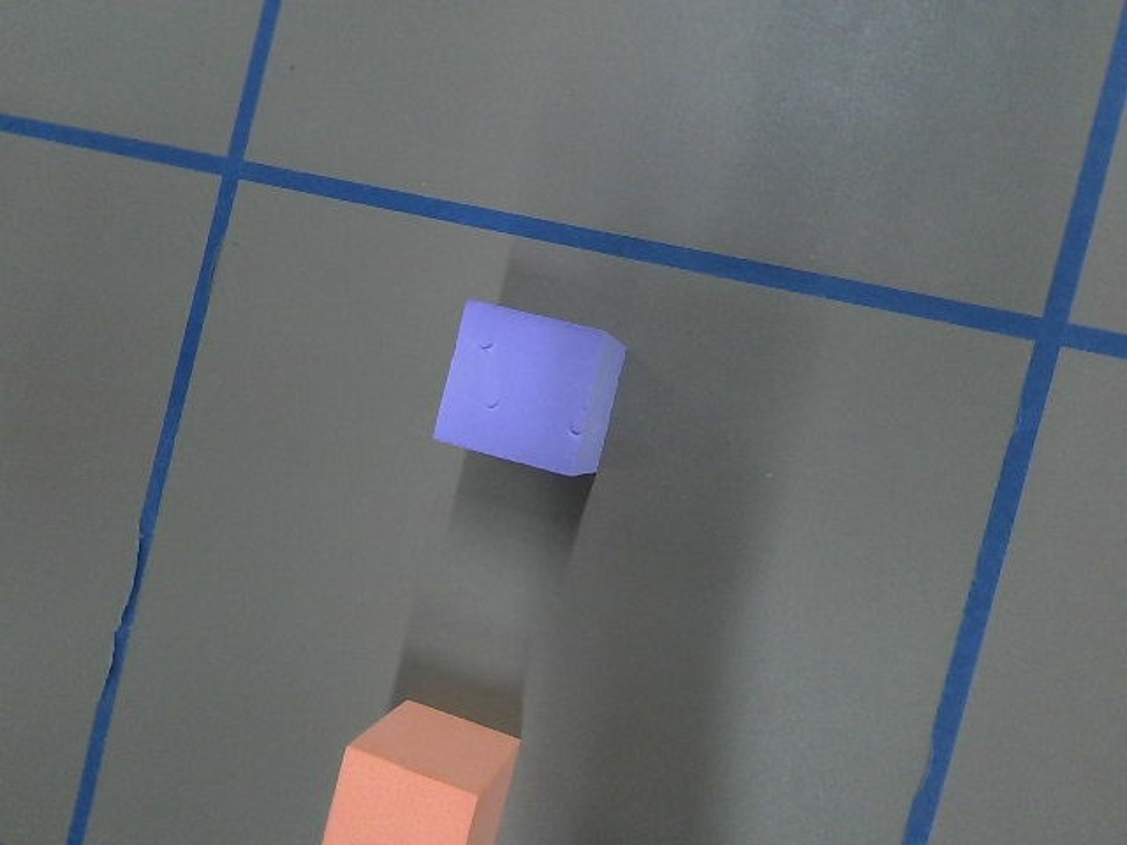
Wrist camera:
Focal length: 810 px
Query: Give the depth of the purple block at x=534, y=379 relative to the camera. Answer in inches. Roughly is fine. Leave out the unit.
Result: 13
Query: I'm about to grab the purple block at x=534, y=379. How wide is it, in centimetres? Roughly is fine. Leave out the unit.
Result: 7
